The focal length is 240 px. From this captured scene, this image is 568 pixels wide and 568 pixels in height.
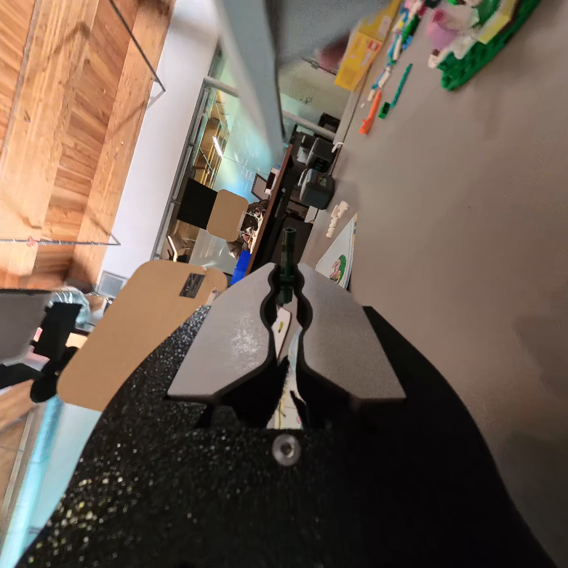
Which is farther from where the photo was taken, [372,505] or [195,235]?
[195,235]

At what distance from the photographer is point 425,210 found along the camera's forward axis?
17.4cm

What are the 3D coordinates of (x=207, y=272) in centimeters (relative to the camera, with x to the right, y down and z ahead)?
(-19.0, -2.8, 59.1)

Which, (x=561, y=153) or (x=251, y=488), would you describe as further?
(x=561, y=153)

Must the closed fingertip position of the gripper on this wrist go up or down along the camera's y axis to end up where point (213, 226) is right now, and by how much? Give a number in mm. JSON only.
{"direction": "up", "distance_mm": 412}

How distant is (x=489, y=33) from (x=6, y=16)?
12.252ft

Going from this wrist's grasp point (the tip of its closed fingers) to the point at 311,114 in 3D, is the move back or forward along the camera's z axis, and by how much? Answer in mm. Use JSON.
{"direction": "forward", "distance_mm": 4668}

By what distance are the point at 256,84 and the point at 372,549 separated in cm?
12.4

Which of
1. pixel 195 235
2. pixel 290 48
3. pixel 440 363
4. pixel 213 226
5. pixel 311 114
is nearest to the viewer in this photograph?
pixel 290 48

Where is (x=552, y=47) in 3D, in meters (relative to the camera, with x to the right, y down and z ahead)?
(0.133, -0.117, 0.118)

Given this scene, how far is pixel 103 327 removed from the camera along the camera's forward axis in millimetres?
501

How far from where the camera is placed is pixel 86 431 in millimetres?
3902

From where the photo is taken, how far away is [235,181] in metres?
3.878

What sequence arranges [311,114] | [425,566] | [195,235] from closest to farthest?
[425,566] < [195,235] < [311,114]

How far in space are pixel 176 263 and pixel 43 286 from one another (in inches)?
160.75

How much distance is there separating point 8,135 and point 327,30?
368.9 centimetres

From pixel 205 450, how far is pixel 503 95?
0.730 feet

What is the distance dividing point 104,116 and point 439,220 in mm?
4712

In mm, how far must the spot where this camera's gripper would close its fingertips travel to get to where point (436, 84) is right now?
237

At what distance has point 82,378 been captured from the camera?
444 mm

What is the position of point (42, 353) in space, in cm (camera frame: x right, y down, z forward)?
(-69.6, 20.1, 68.8)

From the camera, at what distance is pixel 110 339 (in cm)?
48.7

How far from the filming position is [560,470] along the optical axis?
0.070 metres

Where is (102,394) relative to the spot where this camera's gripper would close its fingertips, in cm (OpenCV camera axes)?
(-32.8, 20.9, 28.6)

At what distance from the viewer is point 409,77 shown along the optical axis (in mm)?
291

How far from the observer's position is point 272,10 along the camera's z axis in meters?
0.073

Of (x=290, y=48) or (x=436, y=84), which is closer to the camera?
(x=290, y=48)
